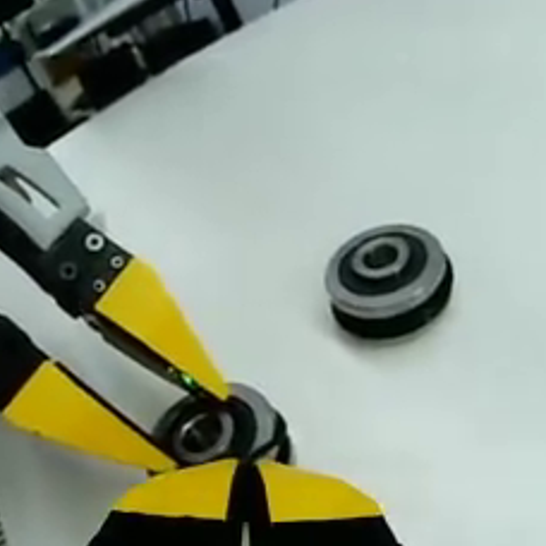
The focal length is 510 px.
Question: Measure the width of the small round metal wheel at (x=393, y=274) from the image.
Options: 11 mm | 27 mm | 41 mm | 18 mm
Answer: 41 mm

